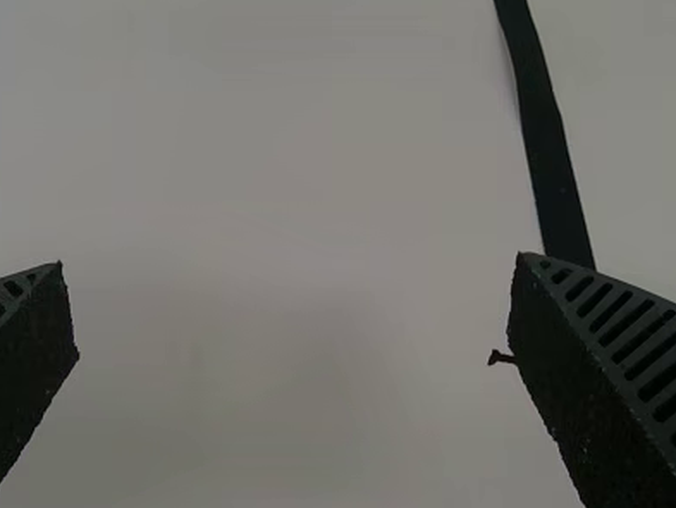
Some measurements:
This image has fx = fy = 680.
Now find how far pixel (245, 229) is from the black strip seen at (539, 112). Report lengths in millimeters. Digits only.
196

Now find how far pixel (59, 178) is from pixel (549, 159). Report lengths in millimeters. Digits only.
278

Now find how far pixel (79, 398) is from pixel (12, 138). Report lengths in millimeters. Digits only.
185

Now find how far pixel (645, 212) is from pixel (276, 233). Report lengths in millimeters. Digits only.
200

farther from camera: pixel (79, 398) or the black strip seen at (539, 112)?
black strip seen at (539, 112)

Distance of pixel (12, 138) from the lens? Report lengths in millimeters. Digits only.
398

In this picture, how far from the camera is pixel (549, 159)? Report lengths in millimeters. Digits only.
392

Tell me how far into the scene pixel (645, 212) sits, measured from the camera. Report lengths in millimeters. Digits only.
366

